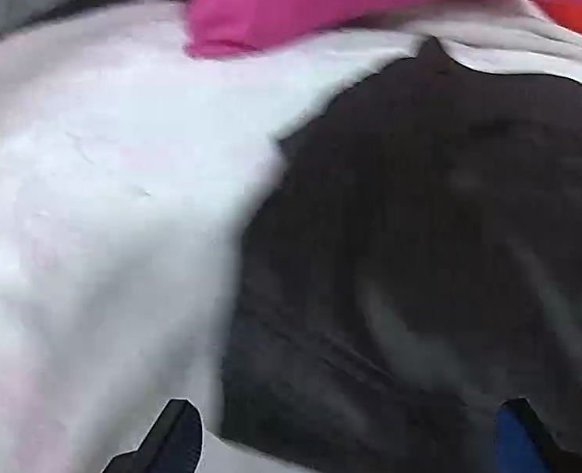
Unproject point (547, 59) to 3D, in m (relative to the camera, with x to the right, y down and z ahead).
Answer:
(0.276, -0.204, 0.451)

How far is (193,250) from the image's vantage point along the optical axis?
23.0cm

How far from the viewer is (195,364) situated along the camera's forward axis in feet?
0.62

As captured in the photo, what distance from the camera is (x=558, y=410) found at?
0.404 feet

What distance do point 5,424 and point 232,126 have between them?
0.708ft

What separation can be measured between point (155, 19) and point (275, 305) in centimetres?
38.5

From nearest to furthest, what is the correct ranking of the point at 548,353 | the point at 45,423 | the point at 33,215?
the point at 548,353
the point at 45,423
the point at 33,215

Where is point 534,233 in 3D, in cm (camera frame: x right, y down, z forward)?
(10.7, -0.3, 19.1)

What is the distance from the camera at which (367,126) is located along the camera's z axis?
0.22m

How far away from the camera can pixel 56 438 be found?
16.3 centimetres

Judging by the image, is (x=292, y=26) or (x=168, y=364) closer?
(x=168, y=364)

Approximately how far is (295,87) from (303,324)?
0.793 feet

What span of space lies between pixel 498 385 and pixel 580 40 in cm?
57.8

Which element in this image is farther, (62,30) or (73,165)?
(62,30)

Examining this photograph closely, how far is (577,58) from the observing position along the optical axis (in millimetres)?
480

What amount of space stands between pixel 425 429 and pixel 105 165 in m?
0.23

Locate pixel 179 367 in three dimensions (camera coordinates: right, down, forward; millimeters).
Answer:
(-46, 53, 188)

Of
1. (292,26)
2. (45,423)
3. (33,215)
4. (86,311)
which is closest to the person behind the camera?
(45,423)

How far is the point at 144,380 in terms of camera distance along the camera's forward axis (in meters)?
0.18

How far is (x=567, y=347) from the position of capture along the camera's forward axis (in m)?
0.14

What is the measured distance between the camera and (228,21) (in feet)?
1.19

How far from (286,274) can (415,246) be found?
0.160ft
